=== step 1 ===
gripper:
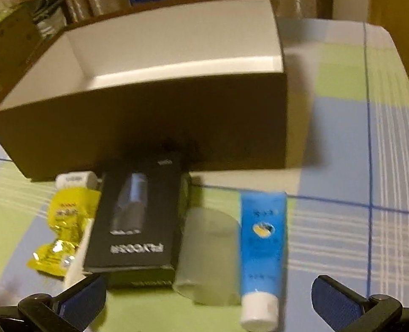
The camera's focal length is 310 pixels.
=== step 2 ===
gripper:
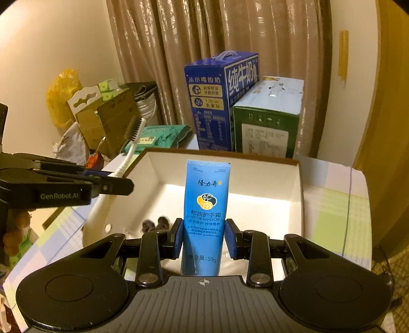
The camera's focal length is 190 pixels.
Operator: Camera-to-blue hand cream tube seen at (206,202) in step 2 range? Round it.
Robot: Approximately 5 in
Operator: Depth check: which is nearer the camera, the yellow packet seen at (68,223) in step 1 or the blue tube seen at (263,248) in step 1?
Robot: The blue tube
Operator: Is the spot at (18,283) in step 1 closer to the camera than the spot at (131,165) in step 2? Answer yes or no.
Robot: Yes
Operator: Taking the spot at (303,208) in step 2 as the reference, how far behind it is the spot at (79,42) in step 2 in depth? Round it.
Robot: Approximately 35 in
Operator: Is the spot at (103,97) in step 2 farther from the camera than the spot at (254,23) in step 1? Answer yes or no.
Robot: Yes
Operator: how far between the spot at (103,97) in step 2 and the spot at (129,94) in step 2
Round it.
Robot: Approximately 11 in
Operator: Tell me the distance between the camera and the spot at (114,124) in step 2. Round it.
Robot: Approximately 46 in
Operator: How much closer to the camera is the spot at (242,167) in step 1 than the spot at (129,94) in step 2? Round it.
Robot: 36 in
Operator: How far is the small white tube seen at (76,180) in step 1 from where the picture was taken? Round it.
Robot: Approximately 13 in
